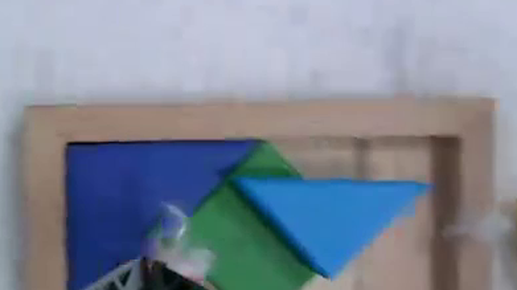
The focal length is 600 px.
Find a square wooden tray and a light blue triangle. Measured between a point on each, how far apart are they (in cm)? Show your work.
Square wooden tray: at (41, 201), depth ~ 14.8 cm
Light blue triangle: at (331, 212), depth ~ 14.9 cm
Offset across the image ~ 7.2 cm
Depth offset = 14.9 - 14.8 = 0.1 cm
Total distance = sqrt(offset across the image**2 + depth offset**2) = sqrt(7.2**2 + 0.1**2) = 7.2 cm
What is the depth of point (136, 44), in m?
0.16
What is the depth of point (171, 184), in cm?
15.0
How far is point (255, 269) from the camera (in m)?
0.15
